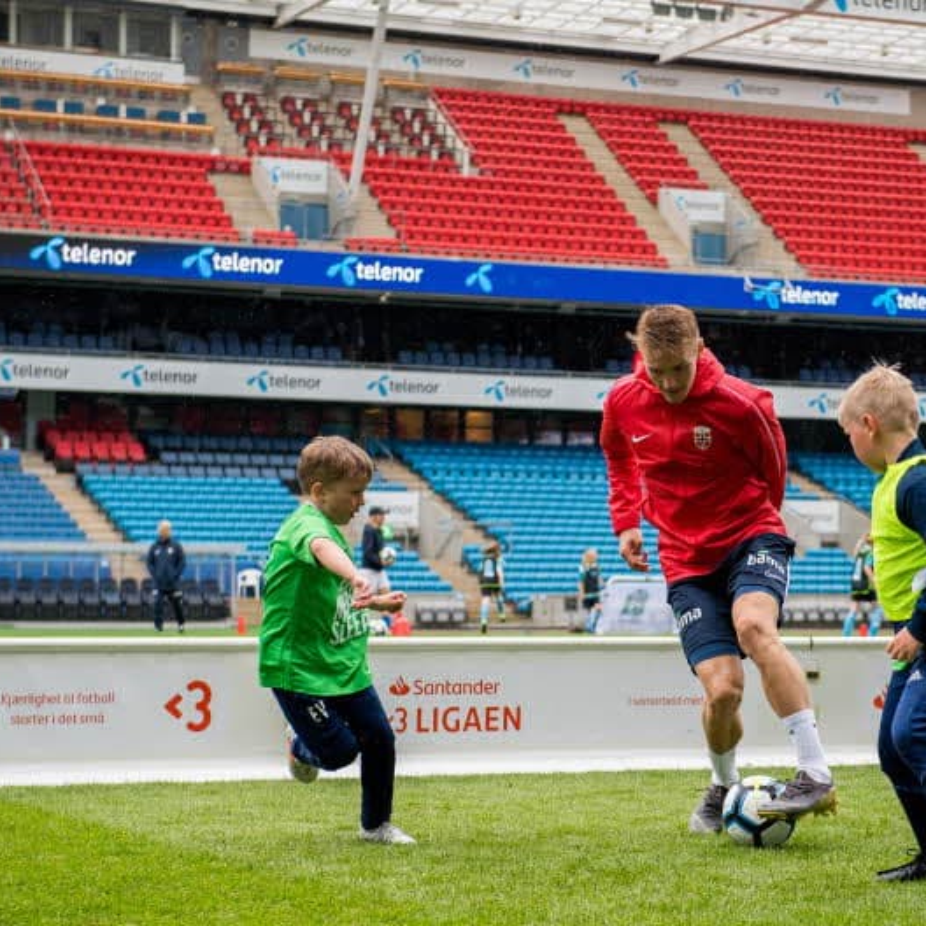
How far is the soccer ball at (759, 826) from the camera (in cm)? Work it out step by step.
Endpoints: (722, 819), (796, 819)
Physical span: about 29.4 cm
Apparent span = 796 - 722 = 74 px
Focal length: about 1820 px
Distance = focal length * physical span / apparent span = 1820 * 29.4 / 74 = 723.1 cm
